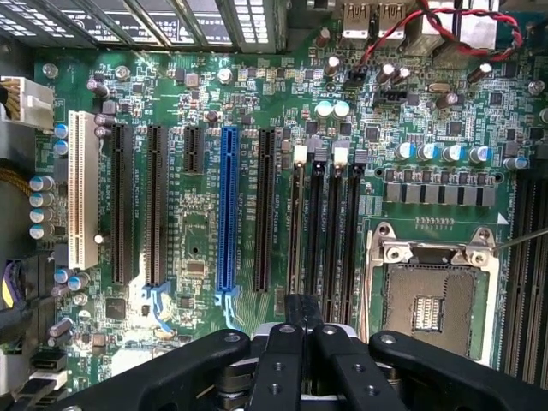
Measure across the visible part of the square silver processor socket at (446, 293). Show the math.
Actual size ≈ 6.6 cm
Endpoints: (380, 289), (496, 296)
Size in pixels = √((496 − 380)² + (296 − 289)²) = 116 px
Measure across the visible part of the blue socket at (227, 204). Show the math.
Actual size ≈ 8.9 cm
Endpoints: (225, 291), (230, 126)
Size in pixels = √((230 − 225)² + (291 − 126)²) = 165 px
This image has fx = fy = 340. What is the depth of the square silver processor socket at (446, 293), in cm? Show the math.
Depth = focal length × actual size / size in pixels = 340 × 6.6 / 116 = 19.3 cm
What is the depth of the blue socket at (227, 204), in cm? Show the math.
Depth = focal length × actual size / size in pixels = 340 × 8.9 / 165 = 18.3 cm
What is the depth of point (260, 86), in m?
0.186
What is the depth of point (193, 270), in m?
0.195
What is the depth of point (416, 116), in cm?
18.4
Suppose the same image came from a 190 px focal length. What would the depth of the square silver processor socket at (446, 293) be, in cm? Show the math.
Depth = focal length × actual size / size in pixels = 190 × 6.6 / 116 = 10.8 cm
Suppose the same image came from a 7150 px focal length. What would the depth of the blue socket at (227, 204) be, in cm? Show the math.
Depth = focal length × actual size / size in pixels = 7150 × 8.9 / 165 = 385.7 cm
